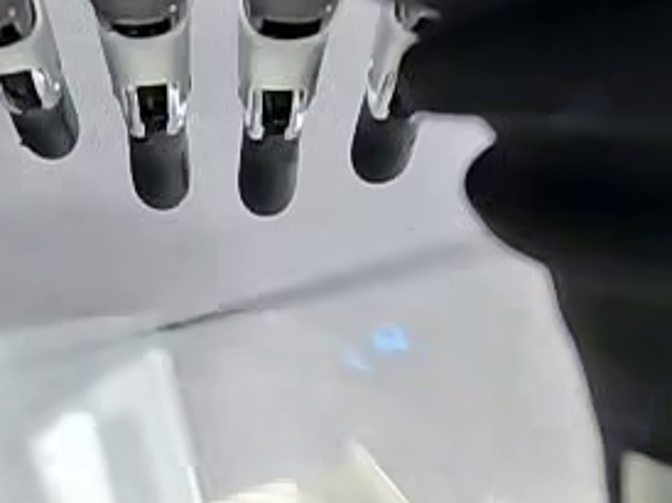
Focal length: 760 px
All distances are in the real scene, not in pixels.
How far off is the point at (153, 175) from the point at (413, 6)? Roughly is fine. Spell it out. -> six inches
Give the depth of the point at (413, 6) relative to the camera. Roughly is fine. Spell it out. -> three inches
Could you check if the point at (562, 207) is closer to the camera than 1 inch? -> no
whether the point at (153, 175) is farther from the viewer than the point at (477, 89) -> yes
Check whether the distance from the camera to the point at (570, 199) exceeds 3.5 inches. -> no
